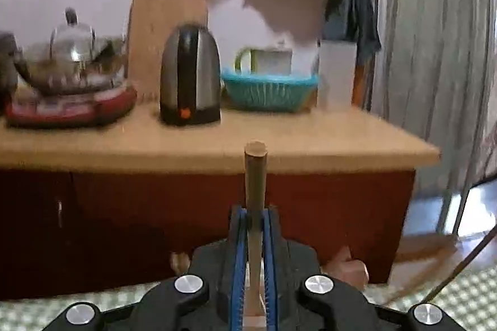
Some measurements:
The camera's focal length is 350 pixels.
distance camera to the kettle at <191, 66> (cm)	72.9
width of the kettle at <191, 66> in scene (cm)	13.7
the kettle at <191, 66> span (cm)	22.3
